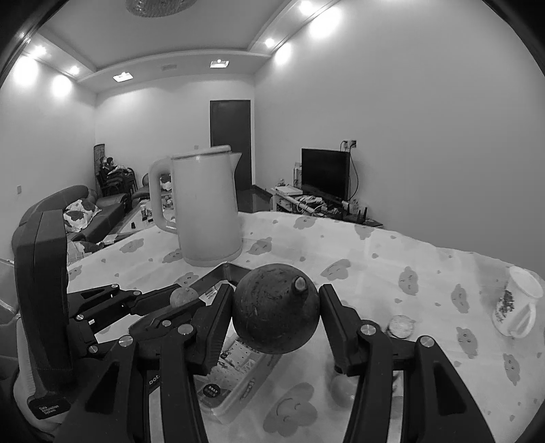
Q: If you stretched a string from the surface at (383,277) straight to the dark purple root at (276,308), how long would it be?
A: 1.1 ft
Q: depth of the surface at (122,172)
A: 9.7 ft
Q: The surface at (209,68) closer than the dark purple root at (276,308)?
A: No
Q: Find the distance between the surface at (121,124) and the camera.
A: 9.6 ft
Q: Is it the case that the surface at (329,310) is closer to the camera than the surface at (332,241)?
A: Yes
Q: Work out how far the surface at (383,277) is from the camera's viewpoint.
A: 1.2 ft
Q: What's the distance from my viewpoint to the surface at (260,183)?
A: 13.4 ft
